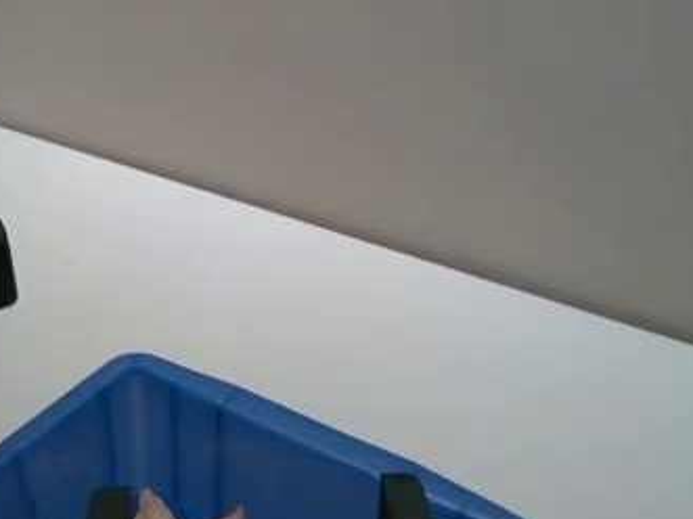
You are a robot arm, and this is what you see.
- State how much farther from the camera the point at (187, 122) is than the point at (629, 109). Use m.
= 0.137
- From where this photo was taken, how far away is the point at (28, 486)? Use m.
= 0.287
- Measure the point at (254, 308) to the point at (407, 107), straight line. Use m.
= 0.159
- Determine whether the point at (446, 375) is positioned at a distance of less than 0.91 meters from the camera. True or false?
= True
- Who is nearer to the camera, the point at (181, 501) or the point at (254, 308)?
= point at (181, 501)
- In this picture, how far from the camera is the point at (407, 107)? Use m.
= 0.531
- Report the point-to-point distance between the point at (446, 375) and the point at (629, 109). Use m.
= 0.175
